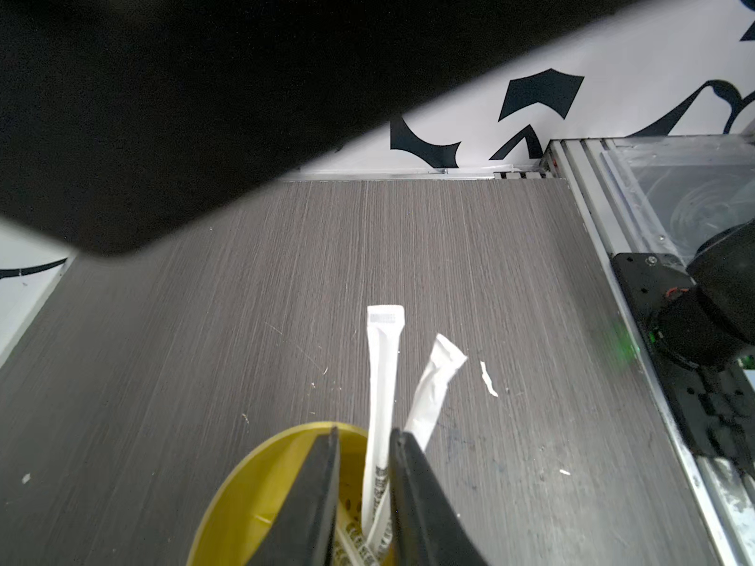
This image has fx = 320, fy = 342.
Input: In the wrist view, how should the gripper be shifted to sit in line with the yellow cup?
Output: 2.4 inches to the left and 3.7 inches down
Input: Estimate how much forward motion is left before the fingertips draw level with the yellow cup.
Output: 1.5 inches
